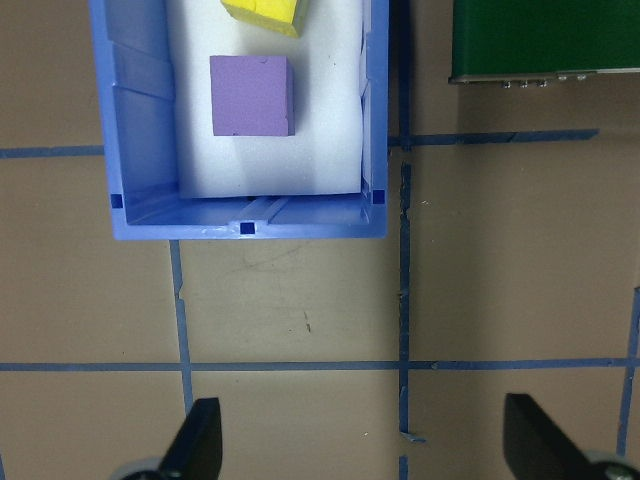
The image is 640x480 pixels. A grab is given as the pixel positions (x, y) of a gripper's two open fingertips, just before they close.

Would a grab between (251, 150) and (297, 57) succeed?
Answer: Yes

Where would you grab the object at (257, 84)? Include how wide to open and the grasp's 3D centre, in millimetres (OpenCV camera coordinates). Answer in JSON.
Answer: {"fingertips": [[209, 100], [303, 100]], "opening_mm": 81, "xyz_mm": [-58, -119, 393]}

